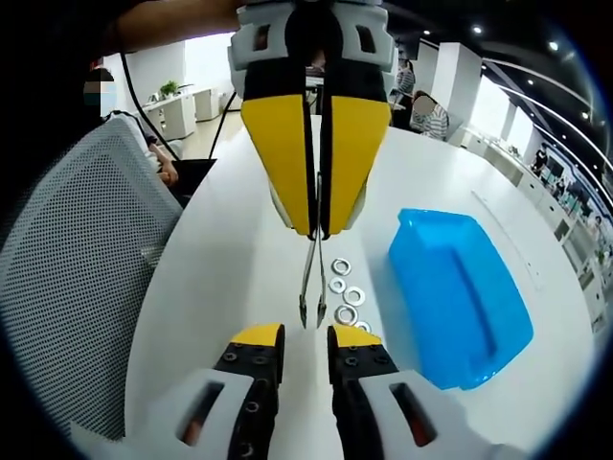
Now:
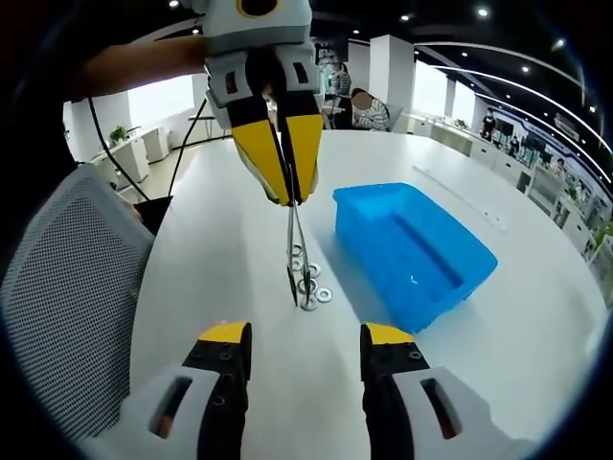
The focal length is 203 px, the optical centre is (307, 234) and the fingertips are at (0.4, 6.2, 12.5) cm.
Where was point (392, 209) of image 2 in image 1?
[451, 243]
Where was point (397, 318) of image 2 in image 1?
[428, 374]
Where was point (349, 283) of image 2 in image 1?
[390, 322]
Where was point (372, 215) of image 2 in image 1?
[430, 244]
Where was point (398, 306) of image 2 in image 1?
[433, 362]
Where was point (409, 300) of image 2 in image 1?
[445, 358]
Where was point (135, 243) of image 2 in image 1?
[159, 213]
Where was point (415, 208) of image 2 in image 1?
[473, 247]
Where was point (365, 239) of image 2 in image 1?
[417, 273]
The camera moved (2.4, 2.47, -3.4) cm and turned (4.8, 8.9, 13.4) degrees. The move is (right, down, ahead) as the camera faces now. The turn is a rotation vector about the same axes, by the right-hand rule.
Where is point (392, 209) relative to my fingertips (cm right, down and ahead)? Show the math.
Match in image 1: (451, 243)
Lens distortion: too large to triangulate
Depth ≈ 26.7 cm
Right of the camera ≈ 11.9 cm
Down from the camera ≈ -3.5 cm
From the fingertips = (right, down, depth) - fingertips = (11.9, -3.5, 26.7) - (0.4, 6.2, 12.5) = (11.5, -9.7, 14.2) cm
Is that point where the fingertips would close? no
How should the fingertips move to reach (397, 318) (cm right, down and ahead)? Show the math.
Match in image 1: (428, 374)
Lens distortion: too large to triangulate
Depth ≈ 14.9 cm
Right of the camera ≈ 7.6 cm
Down from the camera ≈ 7.1 cm
From the fingertips = (right, down, depth) - fingertips = (7.6, 7.1, 14.9) - (0.4, 6.2, 12.5) = (7.2, 0.9, 2.4) cm
Is that point where the fingertips would close? no
